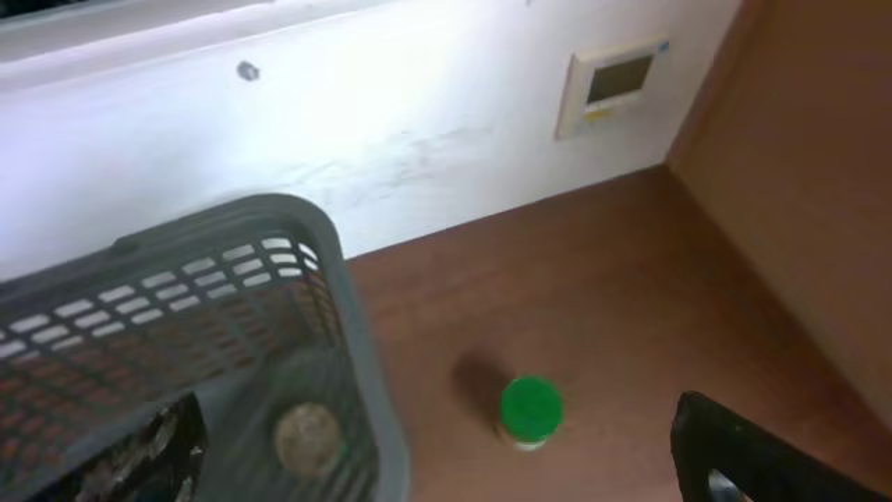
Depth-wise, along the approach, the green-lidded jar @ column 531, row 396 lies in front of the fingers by 30 cm.
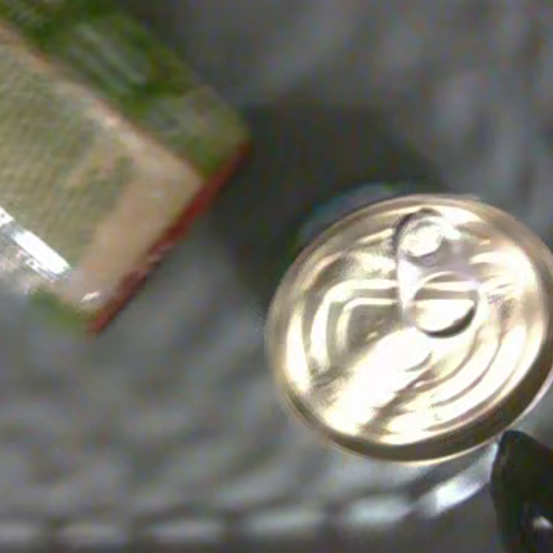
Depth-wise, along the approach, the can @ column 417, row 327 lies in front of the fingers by 4 cm.
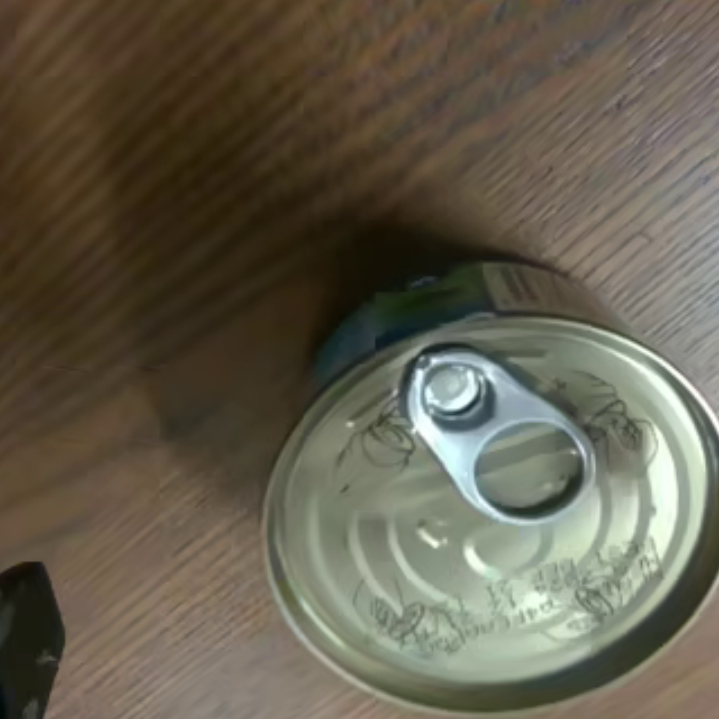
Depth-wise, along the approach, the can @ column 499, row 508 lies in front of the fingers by 2 cm.
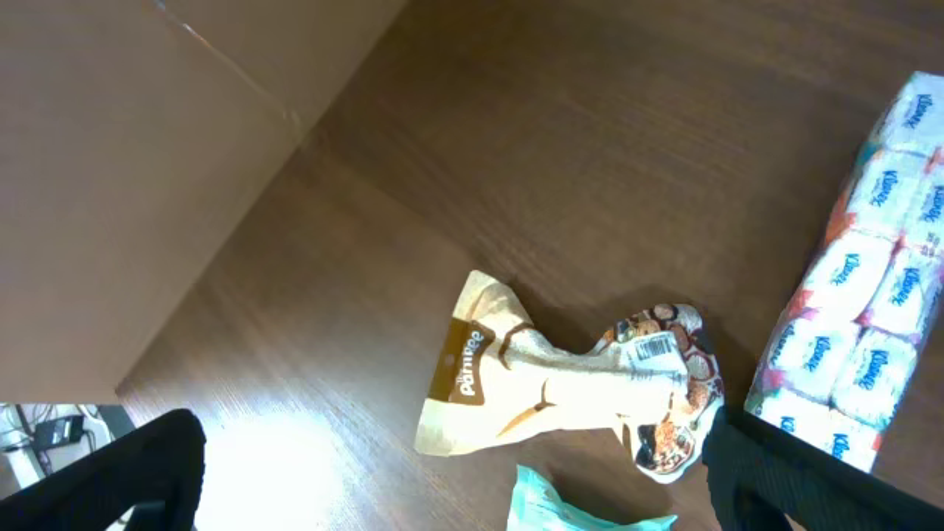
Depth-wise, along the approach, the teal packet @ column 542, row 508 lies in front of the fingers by 16 cm.
